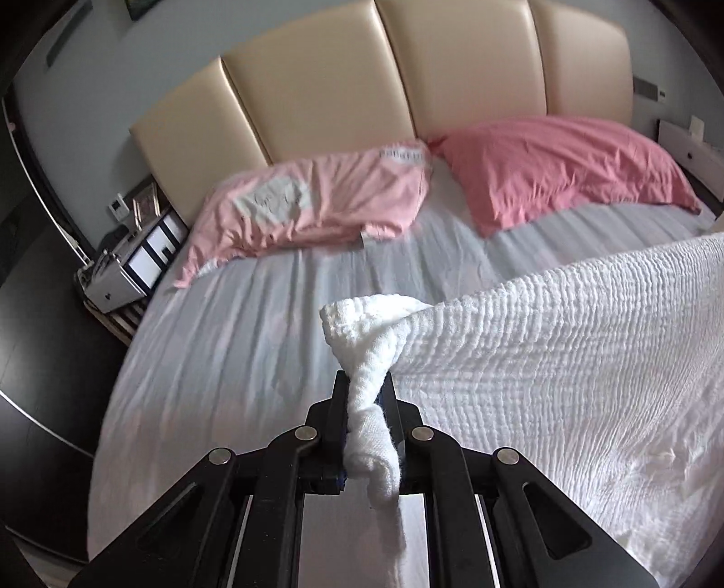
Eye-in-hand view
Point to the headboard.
column 385, row 75

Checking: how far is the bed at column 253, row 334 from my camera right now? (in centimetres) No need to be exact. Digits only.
48

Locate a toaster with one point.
Can't see any toaster.

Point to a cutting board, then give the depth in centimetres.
Not in the image.

